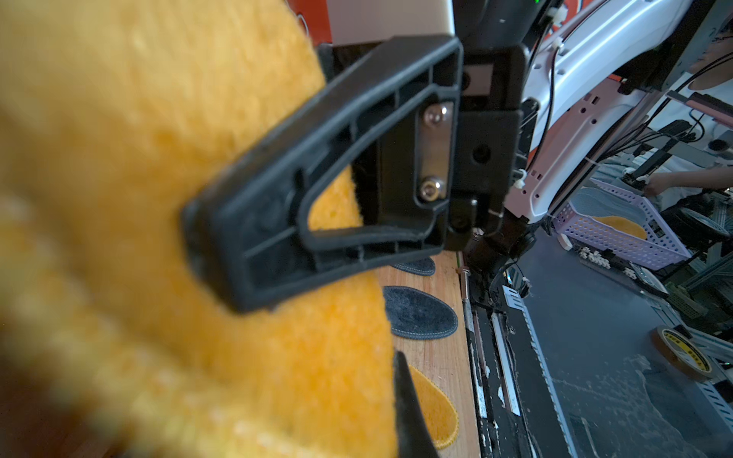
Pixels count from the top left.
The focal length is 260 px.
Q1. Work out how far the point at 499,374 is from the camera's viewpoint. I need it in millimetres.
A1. 372 mm

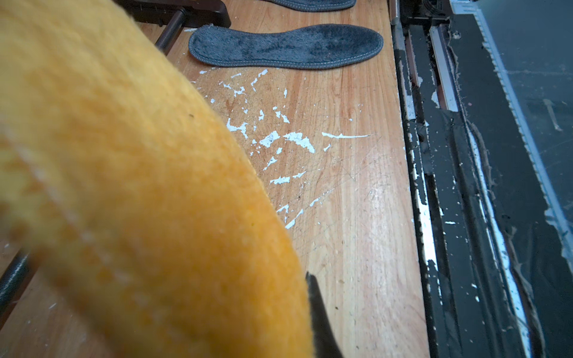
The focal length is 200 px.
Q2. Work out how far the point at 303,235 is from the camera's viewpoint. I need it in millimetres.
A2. 184 mm

